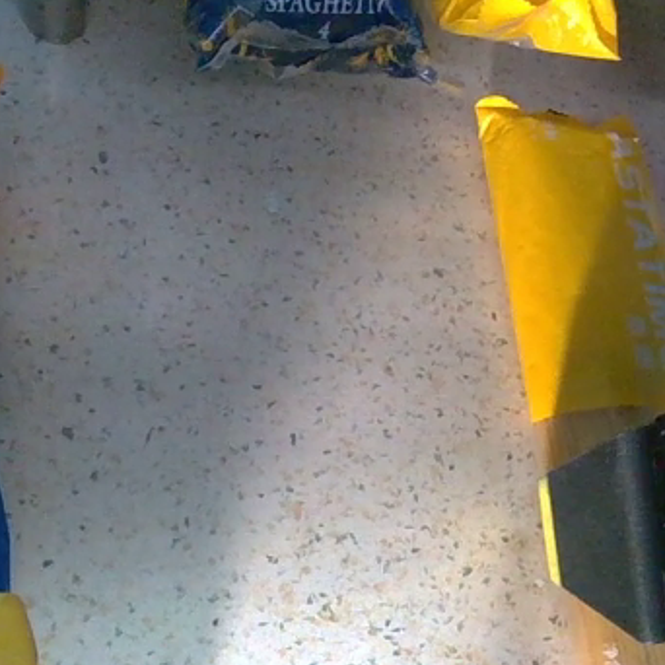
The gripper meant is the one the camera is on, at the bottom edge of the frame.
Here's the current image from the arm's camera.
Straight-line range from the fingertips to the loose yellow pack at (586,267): 23.6 cm.
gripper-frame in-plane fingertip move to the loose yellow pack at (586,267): Right: 8.1 cm, then down: 3.0 cm.
